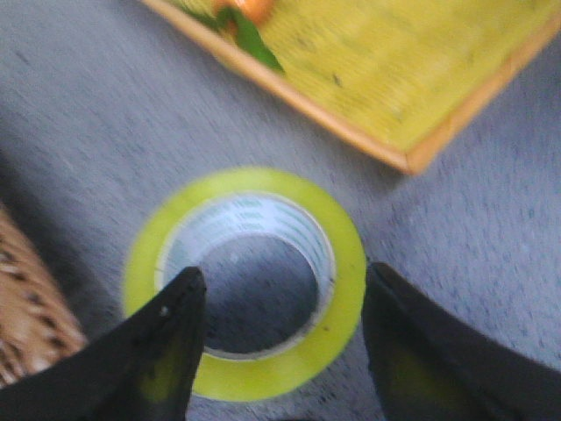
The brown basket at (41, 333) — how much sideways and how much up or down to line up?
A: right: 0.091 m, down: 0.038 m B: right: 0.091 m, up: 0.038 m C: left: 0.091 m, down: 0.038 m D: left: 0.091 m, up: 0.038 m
C
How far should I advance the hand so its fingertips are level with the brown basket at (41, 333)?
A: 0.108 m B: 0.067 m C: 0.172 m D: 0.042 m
D
